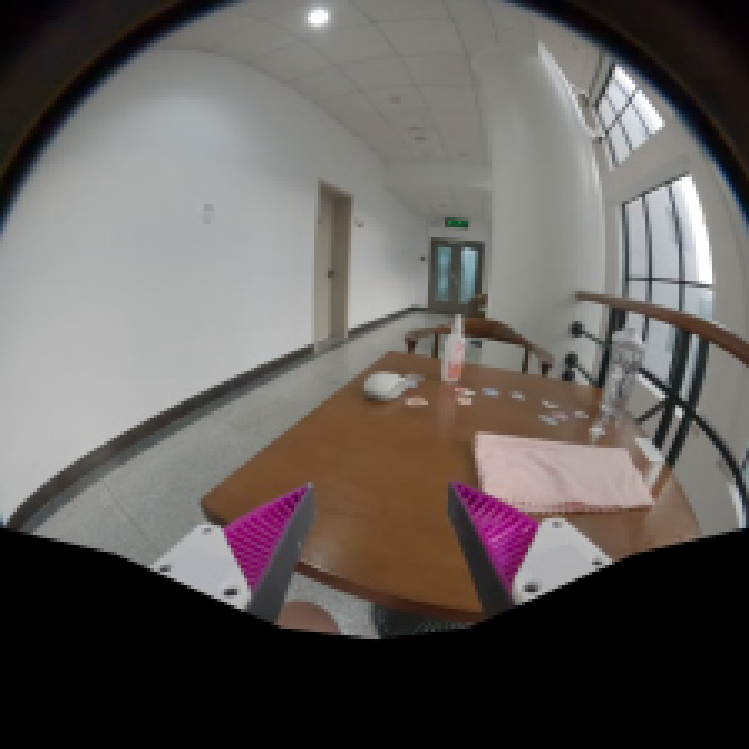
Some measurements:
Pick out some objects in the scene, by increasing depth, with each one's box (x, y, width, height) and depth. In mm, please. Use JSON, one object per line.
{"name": "pink cloth", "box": [475, 431, 177, 84], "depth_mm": 331}
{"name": "clear plastic bottle", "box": [592, 328, 53, 103], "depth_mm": 483}
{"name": "white computer mouse", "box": [364, 371, 44, 30], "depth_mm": 550}
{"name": "clear plastic bottle", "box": [441, 314, 24, 67], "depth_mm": 647}
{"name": "wooden chair", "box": [405, 318, 150, 56], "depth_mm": 1320}

